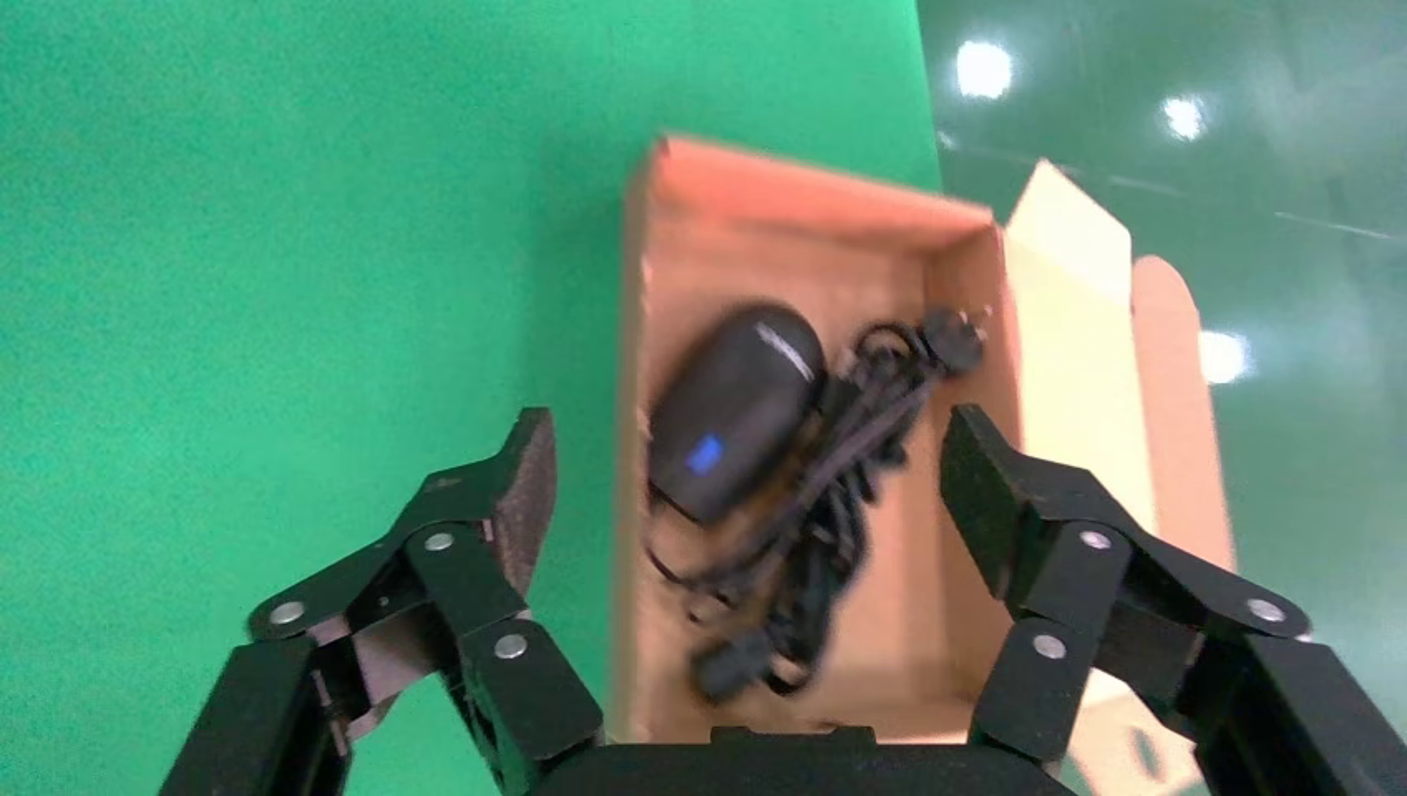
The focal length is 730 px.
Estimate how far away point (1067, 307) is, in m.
0.408
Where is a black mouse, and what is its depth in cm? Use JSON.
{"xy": [735, 410], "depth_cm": 30.3}
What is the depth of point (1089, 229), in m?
0.426
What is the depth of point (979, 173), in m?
0.447
